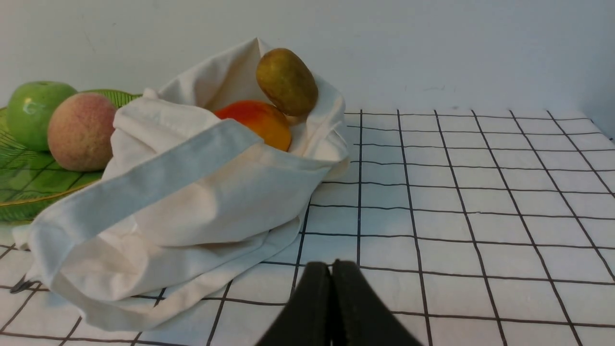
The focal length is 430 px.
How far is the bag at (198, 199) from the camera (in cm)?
31.9
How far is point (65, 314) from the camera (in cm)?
30.4
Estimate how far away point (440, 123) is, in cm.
56.1
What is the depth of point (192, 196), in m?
0.29
